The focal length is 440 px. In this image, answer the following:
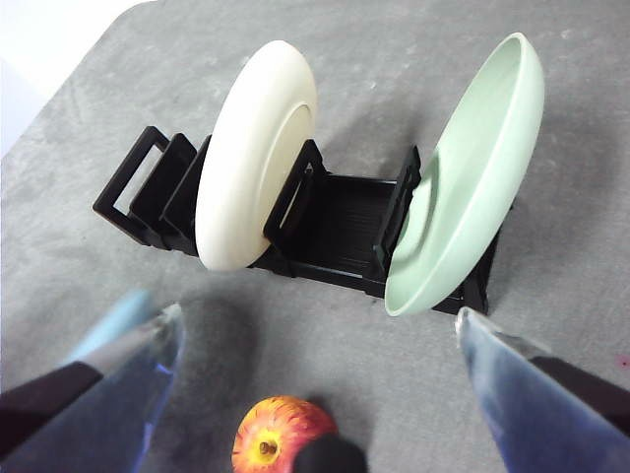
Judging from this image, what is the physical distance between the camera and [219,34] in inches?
28.89

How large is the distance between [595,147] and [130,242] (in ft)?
1.659

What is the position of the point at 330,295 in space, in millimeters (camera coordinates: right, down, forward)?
(7, 55, 408)

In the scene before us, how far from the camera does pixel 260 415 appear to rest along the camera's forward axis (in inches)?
12.00

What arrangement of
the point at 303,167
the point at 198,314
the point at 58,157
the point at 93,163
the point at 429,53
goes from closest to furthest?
the point at 303,167 < the point at 198,314 < the point at 429,53 < the point at 93,163 < the point at 58,157

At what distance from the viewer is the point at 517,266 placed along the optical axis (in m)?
0.359

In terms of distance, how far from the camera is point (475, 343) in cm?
12.1

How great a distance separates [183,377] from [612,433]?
39.8cm

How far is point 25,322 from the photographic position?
53.7 cm

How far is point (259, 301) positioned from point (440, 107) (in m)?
0.279

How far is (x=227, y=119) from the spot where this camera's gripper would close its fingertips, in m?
0.186

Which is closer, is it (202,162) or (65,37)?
(202,162)

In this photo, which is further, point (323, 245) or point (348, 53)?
point (348, 53)

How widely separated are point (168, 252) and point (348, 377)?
0.267 metres

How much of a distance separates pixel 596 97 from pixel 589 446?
0.425 m

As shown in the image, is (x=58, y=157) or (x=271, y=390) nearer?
(x=271, y=390)

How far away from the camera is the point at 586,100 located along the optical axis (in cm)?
41.6

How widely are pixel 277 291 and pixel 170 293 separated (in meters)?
0.128

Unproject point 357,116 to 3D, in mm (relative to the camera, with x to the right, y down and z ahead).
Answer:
(41, -138, 518)

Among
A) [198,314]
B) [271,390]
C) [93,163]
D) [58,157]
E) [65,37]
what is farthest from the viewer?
[65,37]

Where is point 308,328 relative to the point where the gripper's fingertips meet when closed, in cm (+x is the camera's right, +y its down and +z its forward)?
(-1.3, 5.8, 26.4)

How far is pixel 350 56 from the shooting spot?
0.579m

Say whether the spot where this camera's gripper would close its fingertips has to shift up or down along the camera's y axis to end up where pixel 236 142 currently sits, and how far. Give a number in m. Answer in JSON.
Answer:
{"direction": "up", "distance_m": 0.086}

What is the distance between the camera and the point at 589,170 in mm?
379

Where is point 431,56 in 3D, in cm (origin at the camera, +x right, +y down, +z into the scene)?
(12.8, -21.0, 52.3)

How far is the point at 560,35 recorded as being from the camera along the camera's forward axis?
1.535 ft

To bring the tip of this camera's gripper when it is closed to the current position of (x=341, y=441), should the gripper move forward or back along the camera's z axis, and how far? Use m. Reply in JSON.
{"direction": "back", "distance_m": 0.024}
